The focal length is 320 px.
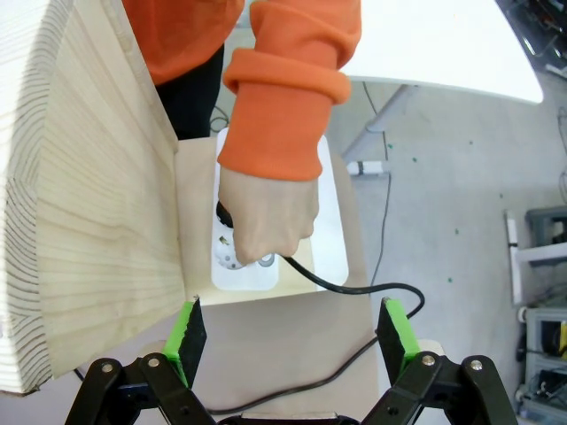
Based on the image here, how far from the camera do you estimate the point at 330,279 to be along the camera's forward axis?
14.21 inches

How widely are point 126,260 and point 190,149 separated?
0.237 m

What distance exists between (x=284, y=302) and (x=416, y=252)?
3.840 ft

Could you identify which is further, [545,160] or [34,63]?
[545,160]

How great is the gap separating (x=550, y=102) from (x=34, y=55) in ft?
9.552

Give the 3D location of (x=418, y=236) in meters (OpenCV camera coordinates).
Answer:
(0.628, 0.081, 1.409)

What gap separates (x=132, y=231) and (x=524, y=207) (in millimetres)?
2028

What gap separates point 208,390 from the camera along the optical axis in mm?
369

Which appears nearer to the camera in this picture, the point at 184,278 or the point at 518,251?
the point at 184,278

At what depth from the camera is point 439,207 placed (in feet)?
4.757

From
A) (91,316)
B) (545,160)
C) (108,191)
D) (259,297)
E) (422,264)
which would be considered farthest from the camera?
(545,160)

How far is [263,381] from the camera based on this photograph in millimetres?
380

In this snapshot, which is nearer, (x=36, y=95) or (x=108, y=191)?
(x=36, y=95)

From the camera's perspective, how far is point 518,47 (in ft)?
1.919

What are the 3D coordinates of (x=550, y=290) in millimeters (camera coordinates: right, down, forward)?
(1647, 441, 1454)

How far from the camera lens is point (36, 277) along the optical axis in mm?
79

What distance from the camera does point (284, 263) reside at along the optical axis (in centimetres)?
35.9

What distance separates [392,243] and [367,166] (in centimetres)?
36.4

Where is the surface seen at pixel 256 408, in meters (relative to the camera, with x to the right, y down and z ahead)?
(-0.036, 0.249, 0.372)

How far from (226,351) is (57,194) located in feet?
1.100

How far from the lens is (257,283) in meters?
0.317

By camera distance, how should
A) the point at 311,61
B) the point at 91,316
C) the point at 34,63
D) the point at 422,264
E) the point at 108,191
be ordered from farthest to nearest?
the point at 422,264 > the point at 311,61 > the point at 108,191 > the point at 91,316 > the point at 34,63

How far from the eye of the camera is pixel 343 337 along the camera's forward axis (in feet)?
1.317
